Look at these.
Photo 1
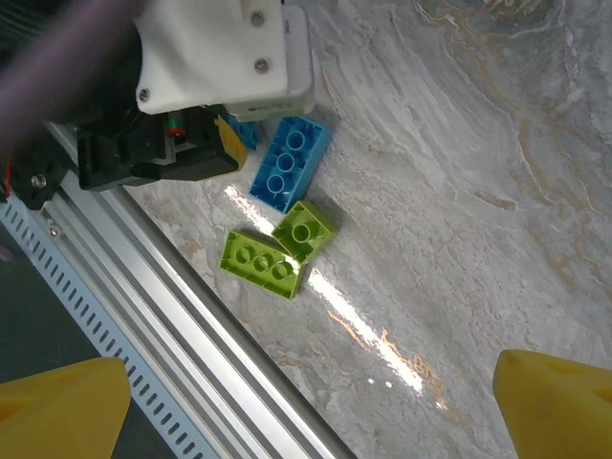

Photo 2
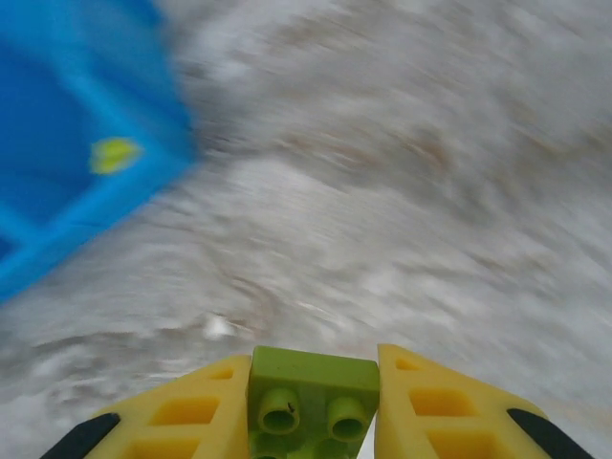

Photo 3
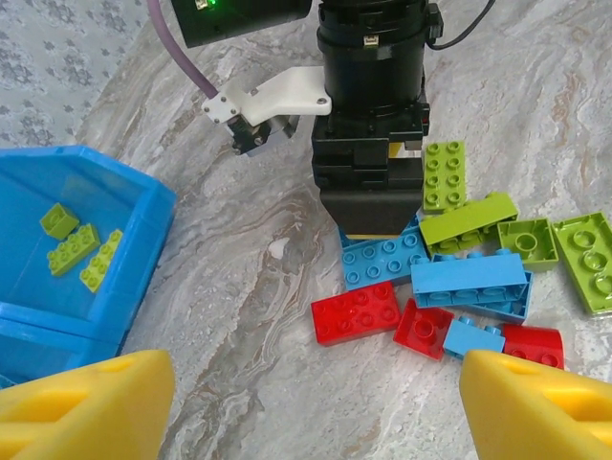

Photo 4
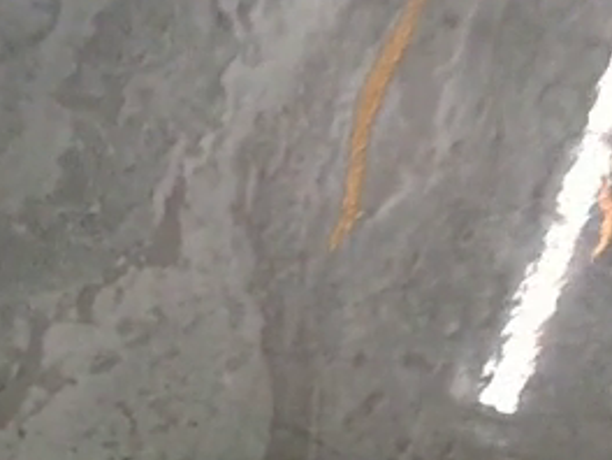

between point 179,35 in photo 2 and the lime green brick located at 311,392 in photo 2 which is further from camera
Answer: Point 179,35 in photo 2 sits farther back.
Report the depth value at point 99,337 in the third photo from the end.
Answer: The depth is 0.346 m.
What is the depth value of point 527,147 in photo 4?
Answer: Estimated at 0.109 m.
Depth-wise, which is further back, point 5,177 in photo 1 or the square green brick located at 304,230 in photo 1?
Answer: point 5,177 in photo 1
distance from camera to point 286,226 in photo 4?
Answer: Looks like 0.105 m.
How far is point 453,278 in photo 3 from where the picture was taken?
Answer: Estimated at 0.225 m.
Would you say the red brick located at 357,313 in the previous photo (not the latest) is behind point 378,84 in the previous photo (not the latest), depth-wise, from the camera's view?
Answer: Yep.
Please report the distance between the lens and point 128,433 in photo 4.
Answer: Looks like 0.103 m.
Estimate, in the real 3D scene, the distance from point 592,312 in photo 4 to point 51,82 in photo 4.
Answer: Around 0.068 m, point to point.
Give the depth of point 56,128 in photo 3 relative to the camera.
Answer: Maybe 0.560 m.
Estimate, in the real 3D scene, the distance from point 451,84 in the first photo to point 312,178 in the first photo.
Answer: 0.108 m or so.
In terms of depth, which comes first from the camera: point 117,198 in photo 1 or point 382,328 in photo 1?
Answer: The closer one is point 382,328 in photo 1.
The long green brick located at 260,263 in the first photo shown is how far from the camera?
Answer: About 0.282 m from the camera.
